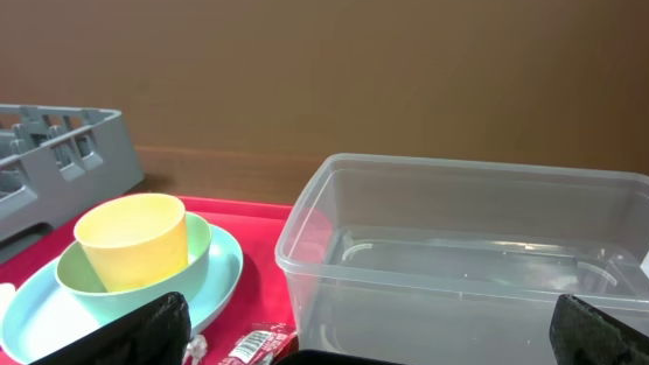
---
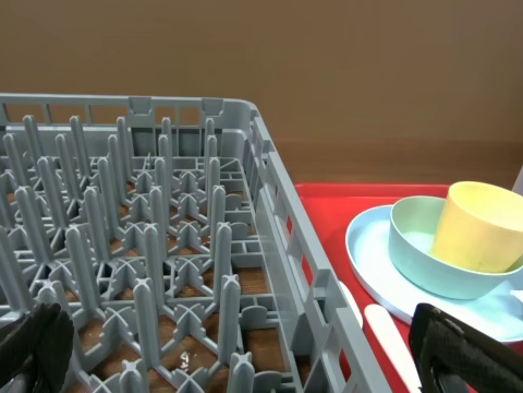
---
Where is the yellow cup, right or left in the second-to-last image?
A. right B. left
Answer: B.
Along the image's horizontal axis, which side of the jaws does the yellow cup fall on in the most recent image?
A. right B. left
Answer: A.
